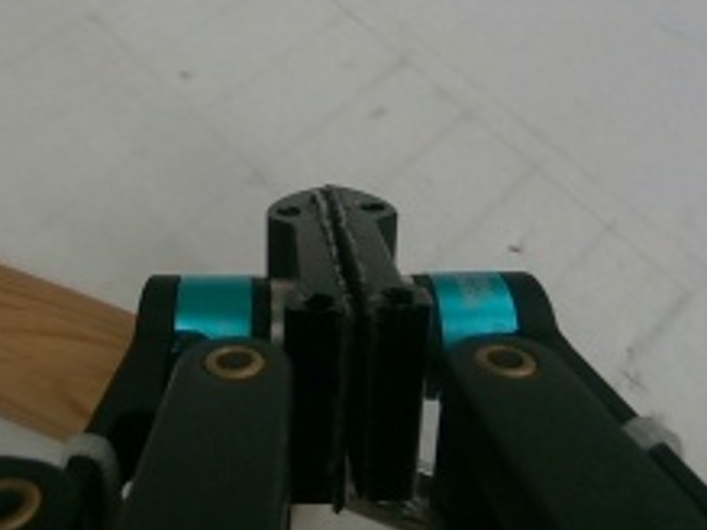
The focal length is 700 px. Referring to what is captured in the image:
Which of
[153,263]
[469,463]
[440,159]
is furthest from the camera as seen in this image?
[440,159]

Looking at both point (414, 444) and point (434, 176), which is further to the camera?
point (434, 176)

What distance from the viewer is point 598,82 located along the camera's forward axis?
0.17 m

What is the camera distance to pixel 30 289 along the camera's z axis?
0.10 meters

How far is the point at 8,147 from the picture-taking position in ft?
0.45

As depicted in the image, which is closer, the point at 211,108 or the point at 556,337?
the point at 556,337

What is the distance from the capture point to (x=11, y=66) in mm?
146

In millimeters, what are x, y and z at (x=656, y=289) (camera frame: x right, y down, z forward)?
(60, 4, 150)

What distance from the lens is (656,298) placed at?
149 millimetres

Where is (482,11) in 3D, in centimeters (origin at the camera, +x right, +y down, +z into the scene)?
(3.1, -6.3, 17.5)

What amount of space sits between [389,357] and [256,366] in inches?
0.60

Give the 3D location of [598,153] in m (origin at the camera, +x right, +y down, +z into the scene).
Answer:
(0.053, -0.025, 0.163)

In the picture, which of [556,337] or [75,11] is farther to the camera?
[75,11]

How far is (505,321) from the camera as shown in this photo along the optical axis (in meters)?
0.08

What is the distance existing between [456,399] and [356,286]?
1.7cm

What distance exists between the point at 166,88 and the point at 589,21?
0.346ft

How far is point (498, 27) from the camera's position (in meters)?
0.17

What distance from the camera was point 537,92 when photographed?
0.549ft

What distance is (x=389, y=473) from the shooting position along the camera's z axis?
8.0cm

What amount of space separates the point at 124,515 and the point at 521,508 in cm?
3.0

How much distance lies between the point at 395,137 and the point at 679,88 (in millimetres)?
71

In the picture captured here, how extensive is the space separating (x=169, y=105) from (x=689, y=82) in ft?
0.40

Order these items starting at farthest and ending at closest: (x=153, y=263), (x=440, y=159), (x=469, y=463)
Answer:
(x=440, y=159), (x=153, y=263), (x=469, y=463)
